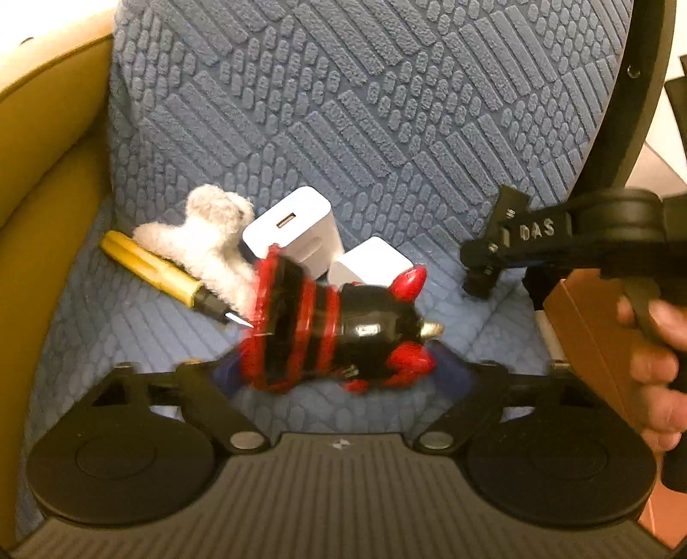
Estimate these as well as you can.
The distance from the camera to the point at x=592, y=348 comes out to 21.2 centimeters.
Of the point at x=505, y=228 and the point at x=278, y=297, the camera is farther from the point at x=505, y=228.
From where the picture was taken, the point at x=214, y=99 is about 17.5 centimeters away.
